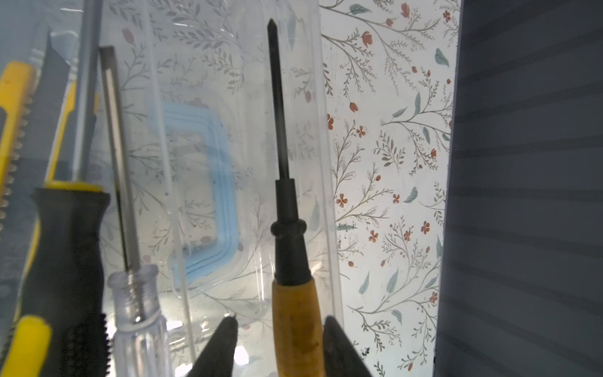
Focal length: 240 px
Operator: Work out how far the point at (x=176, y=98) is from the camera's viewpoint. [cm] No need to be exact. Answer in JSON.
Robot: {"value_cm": 18}
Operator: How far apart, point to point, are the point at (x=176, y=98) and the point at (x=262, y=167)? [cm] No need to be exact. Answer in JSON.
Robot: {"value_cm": 9}
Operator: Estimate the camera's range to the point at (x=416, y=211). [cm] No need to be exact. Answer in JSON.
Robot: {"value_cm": 33}
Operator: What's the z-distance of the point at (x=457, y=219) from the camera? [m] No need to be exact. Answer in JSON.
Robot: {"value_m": 0.41}
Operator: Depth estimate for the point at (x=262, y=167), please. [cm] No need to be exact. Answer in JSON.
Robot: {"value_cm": 22}
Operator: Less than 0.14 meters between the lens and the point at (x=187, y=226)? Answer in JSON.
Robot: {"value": false}
